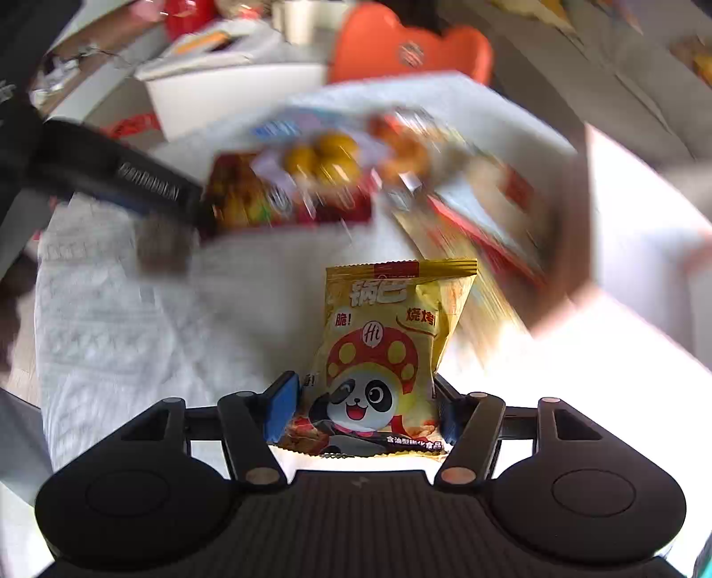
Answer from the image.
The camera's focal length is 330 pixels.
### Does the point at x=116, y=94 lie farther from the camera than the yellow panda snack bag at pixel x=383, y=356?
yes

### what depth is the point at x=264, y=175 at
Depth: 20.2 centimeters.

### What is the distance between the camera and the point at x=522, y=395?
Roughly 16.8 centimeters from the viewpoint.

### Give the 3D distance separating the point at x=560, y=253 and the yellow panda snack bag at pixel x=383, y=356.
The distance is about 14.9 centimeters.

